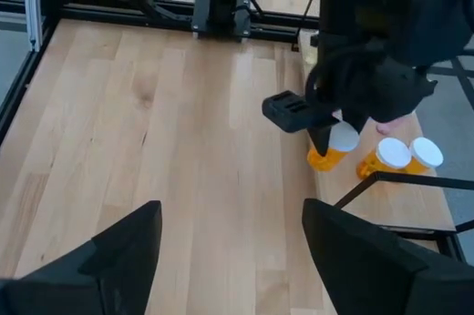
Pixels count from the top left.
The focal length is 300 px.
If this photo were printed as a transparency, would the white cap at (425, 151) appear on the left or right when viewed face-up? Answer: Right
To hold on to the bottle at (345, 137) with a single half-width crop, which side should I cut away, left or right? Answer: Left
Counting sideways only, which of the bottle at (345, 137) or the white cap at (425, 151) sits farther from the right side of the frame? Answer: The bottle
